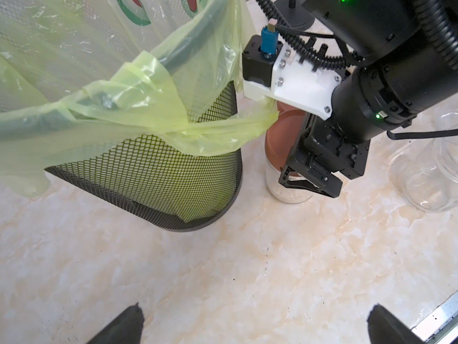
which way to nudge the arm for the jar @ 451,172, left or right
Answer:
Right!
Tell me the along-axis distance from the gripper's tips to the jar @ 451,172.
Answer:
It's 7.6 inches.
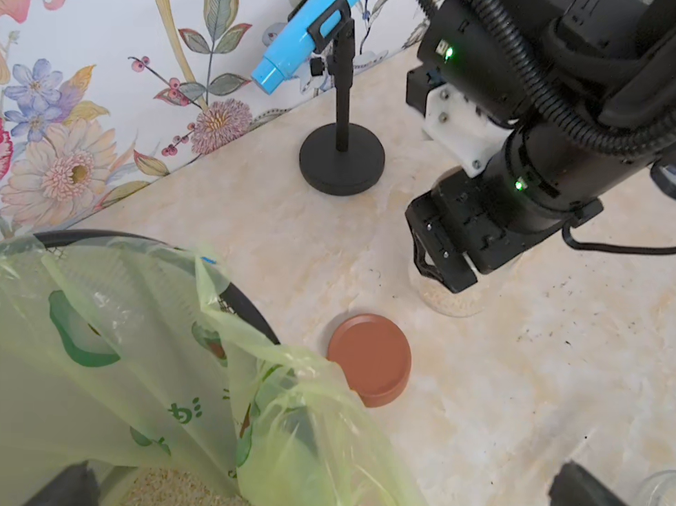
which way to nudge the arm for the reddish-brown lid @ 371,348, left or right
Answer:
Right!
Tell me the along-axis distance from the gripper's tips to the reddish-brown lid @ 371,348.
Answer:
It's 11.4 inches.
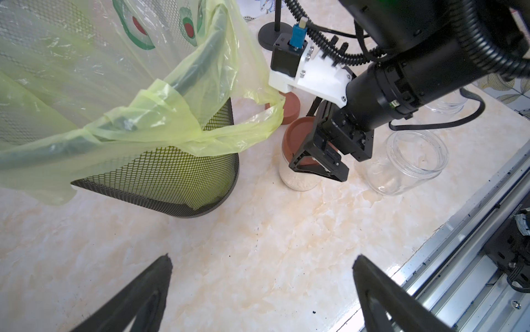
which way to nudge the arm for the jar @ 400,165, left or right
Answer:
Right!
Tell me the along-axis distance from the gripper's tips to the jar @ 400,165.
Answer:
It's 7.4 inches.
